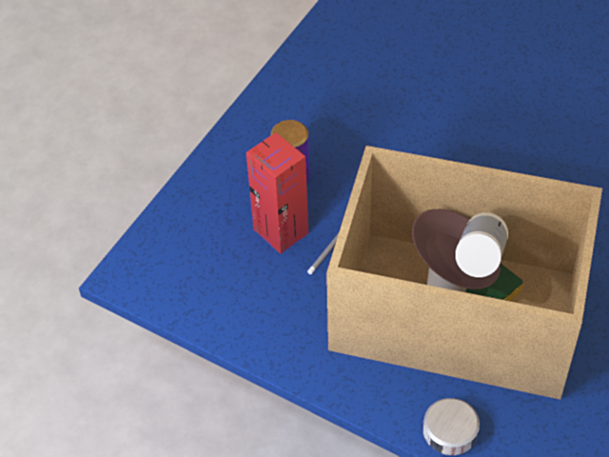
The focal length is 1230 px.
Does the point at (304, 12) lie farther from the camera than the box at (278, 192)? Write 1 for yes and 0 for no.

1

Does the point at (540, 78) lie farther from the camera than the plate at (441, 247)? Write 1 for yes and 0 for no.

1

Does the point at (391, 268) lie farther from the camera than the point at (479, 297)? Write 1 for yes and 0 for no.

1

